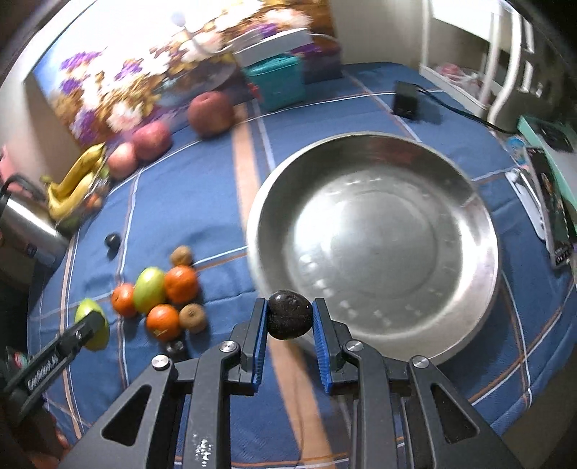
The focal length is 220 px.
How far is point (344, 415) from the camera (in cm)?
13.7
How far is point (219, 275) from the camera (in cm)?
21.1
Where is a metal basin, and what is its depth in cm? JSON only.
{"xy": [367, 222], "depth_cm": 20.5}
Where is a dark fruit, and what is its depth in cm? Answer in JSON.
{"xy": [289, 315], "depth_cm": 10.5}
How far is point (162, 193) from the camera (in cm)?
28.4
